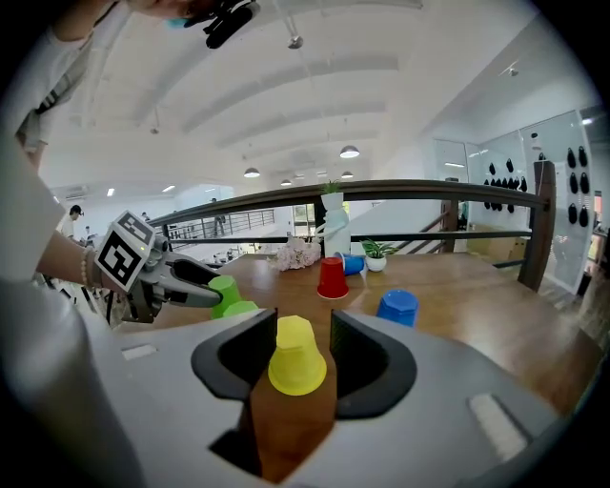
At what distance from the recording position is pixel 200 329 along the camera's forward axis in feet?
0.198

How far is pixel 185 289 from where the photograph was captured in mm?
164

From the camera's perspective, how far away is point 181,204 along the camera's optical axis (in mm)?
4393

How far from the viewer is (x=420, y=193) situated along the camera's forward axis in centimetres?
47.1

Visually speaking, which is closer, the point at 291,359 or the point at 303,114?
the point at 291,359

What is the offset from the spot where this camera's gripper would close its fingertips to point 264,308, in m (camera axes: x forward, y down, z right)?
(0.177, 0.091, -0.072)

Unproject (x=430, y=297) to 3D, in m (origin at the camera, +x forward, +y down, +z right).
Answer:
(0.235, 0.124, 0.275)

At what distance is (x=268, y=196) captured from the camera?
64.6cm

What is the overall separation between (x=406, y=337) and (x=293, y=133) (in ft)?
16.639

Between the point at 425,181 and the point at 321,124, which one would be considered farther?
the point at 321,124

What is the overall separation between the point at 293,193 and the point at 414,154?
3482mm

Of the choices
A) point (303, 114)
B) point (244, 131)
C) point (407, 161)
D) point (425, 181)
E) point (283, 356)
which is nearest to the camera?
point (283, 356)

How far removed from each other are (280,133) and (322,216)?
180.75 inches

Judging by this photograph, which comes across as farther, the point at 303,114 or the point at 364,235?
the point at 303,114

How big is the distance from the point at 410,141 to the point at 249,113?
3.951 m

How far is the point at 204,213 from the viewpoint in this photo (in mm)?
799

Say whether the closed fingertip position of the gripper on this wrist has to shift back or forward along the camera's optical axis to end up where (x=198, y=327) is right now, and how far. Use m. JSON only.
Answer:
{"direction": "back", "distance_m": 0.045}

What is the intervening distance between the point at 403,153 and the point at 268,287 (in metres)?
4.228

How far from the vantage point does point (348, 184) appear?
542 mm

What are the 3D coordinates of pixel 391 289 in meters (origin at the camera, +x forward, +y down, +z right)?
(0.296, 0.115, 0.209)

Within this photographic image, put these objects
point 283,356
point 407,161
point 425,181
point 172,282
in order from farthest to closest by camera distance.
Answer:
1. point 407,161
2. point 425,181
3. point 172,282
4. point 283,356

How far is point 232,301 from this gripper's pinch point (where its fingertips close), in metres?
0.161

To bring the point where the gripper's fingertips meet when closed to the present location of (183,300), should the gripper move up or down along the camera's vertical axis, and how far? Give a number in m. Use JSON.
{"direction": "down", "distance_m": 0.033}

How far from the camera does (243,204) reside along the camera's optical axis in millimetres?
694

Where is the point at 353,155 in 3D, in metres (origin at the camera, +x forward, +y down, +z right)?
(3.374, -2.225, 1.356)

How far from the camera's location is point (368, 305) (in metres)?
0.260

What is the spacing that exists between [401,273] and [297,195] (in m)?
0.484
